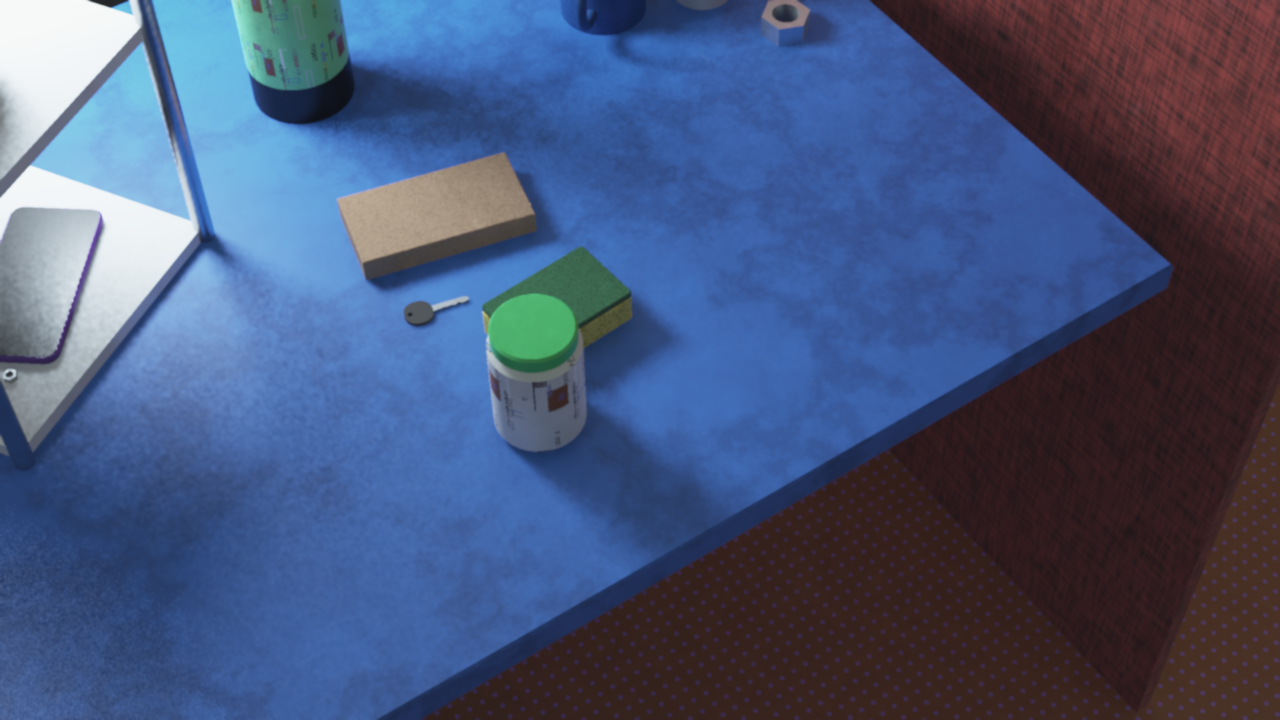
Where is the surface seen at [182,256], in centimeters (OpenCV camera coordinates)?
(-36.8, -8.3, 153.2)

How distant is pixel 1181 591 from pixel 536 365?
1.044 m

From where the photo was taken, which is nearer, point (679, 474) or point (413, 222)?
point (679, 474)

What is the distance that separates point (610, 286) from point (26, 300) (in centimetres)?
45.6

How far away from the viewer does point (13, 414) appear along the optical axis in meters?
1.367

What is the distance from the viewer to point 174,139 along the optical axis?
146.0cm

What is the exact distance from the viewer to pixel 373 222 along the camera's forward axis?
5.036ft

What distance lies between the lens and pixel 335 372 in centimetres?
146.5

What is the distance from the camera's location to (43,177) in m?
1.583

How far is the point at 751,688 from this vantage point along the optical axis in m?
2.329

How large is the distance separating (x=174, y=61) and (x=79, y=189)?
177 mm

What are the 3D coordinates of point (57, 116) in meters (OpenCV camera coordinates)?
(-0.402, -0.168, 1.316)

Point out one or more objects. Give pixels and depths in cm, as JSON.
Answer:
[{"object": "nut", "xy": [782, 15], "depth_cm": 171.0}, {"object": "box", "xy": [436, 215], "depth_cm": 153.9}]

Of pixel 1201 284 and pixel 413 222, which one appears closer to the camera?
pixel 413 222

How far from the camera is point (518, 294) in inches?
57.91

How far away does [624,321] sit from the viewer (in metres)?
1.490

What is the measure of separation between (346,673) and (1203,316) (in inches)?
37.65
